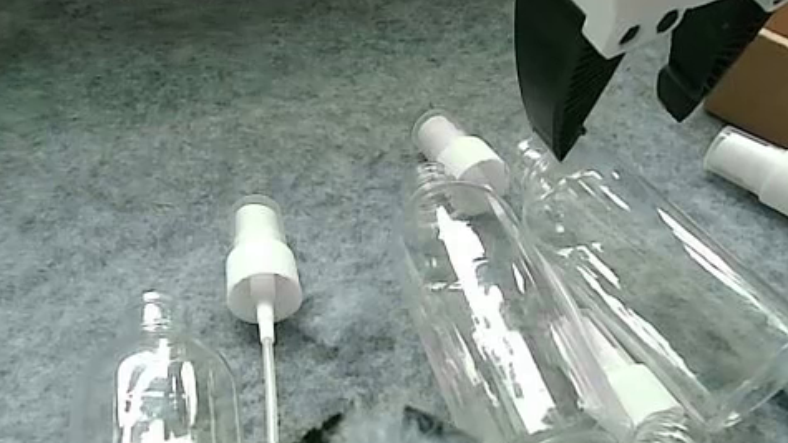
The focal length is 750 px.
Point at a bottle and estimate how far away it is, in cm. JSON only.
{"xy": [720, 337], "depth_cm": 24.2}
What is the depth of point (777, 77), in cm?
28.6
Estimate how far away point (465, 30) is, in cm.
34.9
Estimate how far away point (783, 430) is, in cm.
22.2
